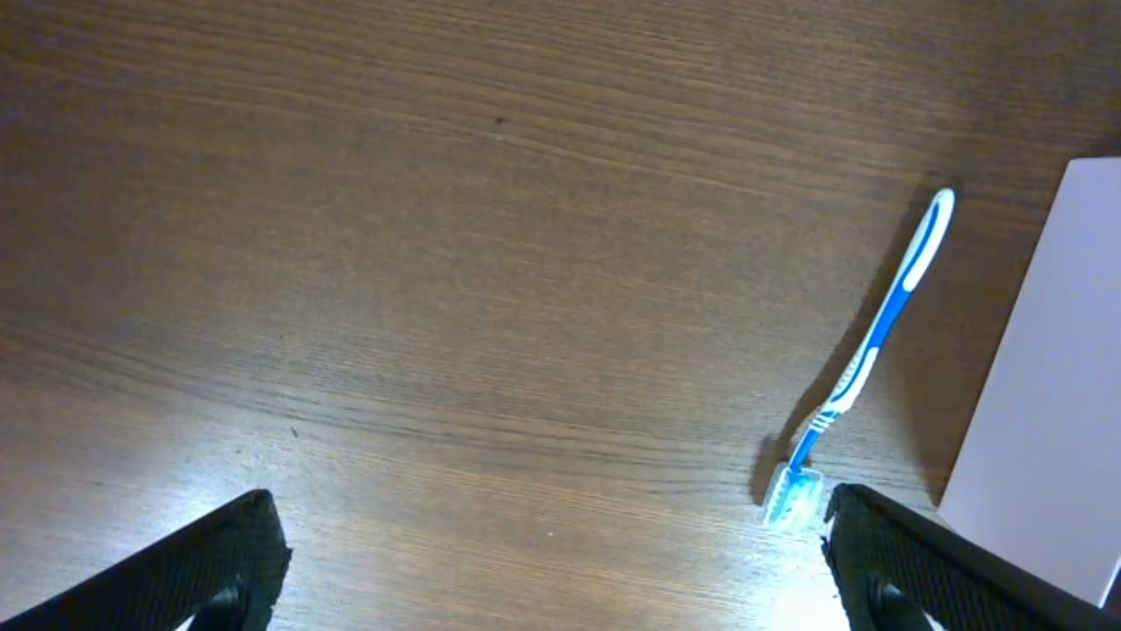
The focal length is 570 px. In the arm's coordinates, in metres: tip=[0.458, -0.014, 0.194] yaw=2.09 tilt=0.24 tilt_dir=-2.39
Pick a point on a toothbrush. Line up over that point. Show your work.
Toothbrush: pixel (792, 500)
Spot straight below the gripper: (583, 296)
Gap right in the picture ≈ 0.114 m
Gap up in the picture ≈ -0.107 m
Picture right, in the arm's axes = (cos(yaw), sin(yaw)) = (cos(2.09), sin(2.09)) = (-0.496, 0.868)
Picture up, in the arm's axes = (-sin(yaw), cos(yaw)) = (-0.868, -0.496)
Move = gap right * picture right + gap up * picture up = 0.114 * (-0.496, 0.868) + (-0.107) * (-0.868, -0.496) = (0.036, 0.152) m
New position = tip + move = (0.458, -0.014) + (0.036, 0.152) = (0.494, 0.138) m
Distance to move = sqrt(0.036^2 + 0.152^2) = 0.156 m
Already lined up (within 0.02 m)? 0.156 >= 0.02, so no
